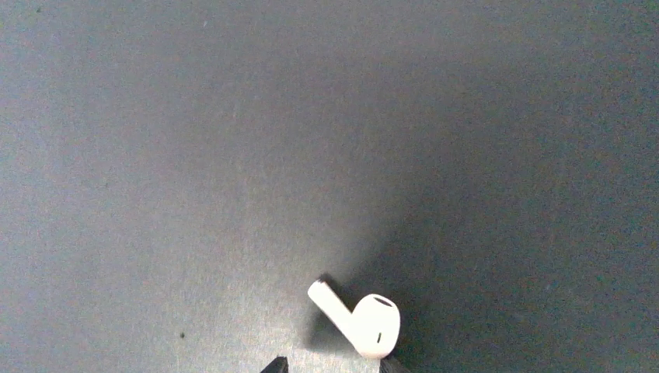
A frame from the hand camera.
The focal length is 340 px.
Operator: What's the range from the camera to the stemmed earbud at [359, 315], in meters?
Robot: 0.111 meters
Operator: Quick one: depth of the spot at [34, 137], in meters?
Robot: 0.167 meters
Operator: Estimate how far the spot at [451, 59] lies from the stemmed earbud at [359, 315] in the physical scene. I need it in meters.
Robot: 0.086 meters
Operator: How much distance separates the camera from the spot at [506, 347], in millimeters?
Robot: 98 millimeters
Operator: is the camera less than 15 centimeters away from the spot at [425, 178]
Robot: yes
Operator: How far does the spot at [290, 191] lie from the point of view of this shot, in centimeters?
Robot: 12.1 centimeters
